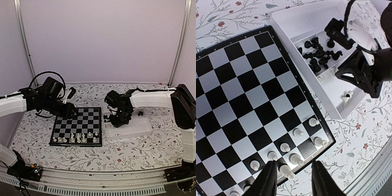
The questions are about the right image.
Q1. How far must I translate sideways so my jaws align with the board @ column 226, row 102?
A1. left by 0.113 meters

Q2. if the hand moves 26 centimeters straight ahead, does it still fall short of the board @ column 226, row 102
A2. no

